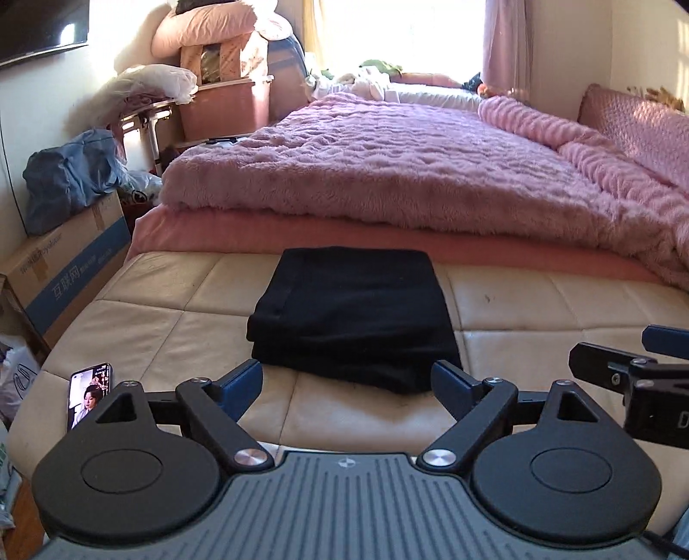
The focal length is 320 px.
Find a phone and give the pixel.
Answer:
[88, 394]

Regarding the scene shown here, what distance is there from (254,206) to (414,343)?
41.5 cm

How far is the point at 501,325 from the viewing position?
0.414 metres

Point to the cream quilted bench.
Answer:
(150,310)

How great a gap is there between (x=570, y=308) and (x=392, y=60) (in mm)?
2558

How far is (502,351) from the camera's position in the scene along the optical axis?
0.380m

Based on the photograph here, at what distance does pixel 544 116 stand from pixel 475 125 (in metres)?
0.404

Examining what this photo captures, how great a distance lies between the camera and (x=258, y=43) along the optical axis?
150.9 cm

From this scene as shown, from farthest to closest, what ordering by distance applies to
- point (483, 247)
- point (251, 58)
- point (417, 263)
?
point (251, 58)
point (483, 247)
point (417, 263)

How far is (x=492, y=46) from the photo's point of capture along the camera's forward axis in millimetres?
1710

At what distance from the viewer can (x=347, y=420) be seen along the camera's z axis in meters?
0.313

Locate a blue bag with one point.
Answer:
[64, 176]

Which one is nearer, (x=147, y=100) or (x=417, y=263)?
(x=417, y=263)

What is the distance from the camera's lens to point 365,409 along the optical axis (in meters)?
0.324

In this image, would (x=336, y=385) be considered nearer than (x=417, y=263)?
Yes

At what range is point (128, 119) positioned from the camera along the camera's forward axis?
1.256 meters

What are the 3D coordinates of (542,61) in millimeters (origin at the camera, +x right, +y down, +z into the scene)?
(1512, -1739, 1678)

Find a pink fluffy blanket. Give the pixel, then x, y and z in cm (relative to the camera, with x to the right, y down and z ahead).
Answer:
[387, 163], at (8.1, -24.5, 61.0)

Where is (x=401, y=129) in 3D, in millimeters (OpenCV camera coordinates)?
(223, -644, 1201)

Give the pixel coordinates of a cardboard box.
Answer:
(64, 267)

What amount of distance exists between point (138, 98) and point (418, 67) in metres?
2.151

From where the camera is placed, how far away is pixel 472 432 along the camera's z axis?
69 mm
